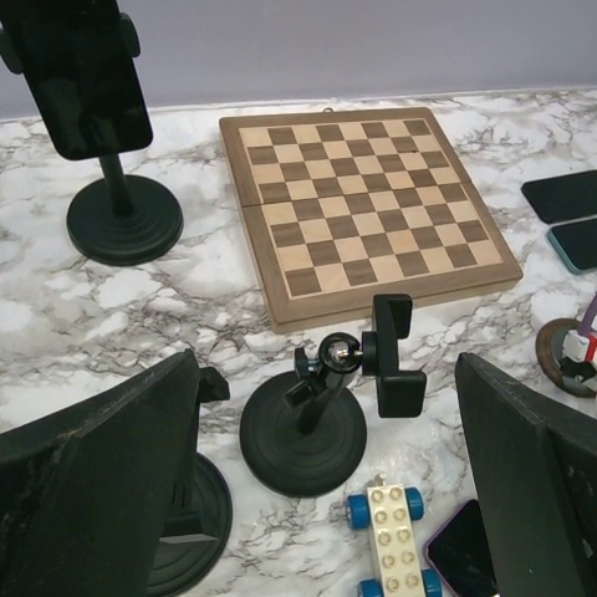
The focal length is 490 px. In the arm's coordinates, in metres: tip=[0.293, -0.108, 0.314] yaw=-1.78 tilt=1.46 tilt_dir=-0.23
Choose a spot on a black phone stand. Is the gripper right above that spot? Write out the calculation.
Black phone stand: pixel (302, 423)
Spot straight below the gripper: (269, 525)
Error right in the picture: about 0.019 m
Error up in the picture: about 0.074 m
Picture right, in the arm's axes = (cos(yaw), sin(yaw)) = (cos(-1.78), sin(-1.78)) = (-0.208, -0.978)
Picture up, in the arm's axes = (-sin(yaw), cos(yaw)) = (0.978, -0.208)
Move = error right * picture right + error up * picture up = 0.019 * (-0.208, -0.978) + 0.074 * (0.978, -0.208) = (0.068, -0.034) m
New position = tip + move = (0.293, -0.108) + (0.068, -0.034) = (0.361, -0.142) m
Distance to move = sqrt(0.068^2 + (-0.034)^2) = 0.076 m
Lined up (within 0.02 m)? 0.076 >= 0.02, so no
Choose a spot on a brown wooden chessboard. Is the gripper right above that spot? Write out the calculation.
Brown wooden chessboard: pixel (361, 202)
Spot straight below the gripper: (269, 525)
Error right in the picture: about 0.072 m
Error up in the picture: about 0.339 m
Picture right, in the arm's axes = (cos(yaw), sin(yaw)) = (cos(-1.78), sin(-1.78)) = (-0.208, -0.978)
Picture up, in the arm's axes = (-sin(yaw), cos(yaw)) = (0.978, -0.208)
Move = error right * picture right + error up * picture up = 0.072 * (-0.208, -0.978) + 0.339 * (0.978, -0.208) = (0.317, -0.141) m
New position = tip + move = (0.293, -0.108) + (0.317, -0.141) = (0.610, -0.249) m
Distance to move = sqrt(0.317^2 + (-0.141)^2) = 0.347 m
Lined up (within 0.02 m)? 0.347 >= 0.02, so no
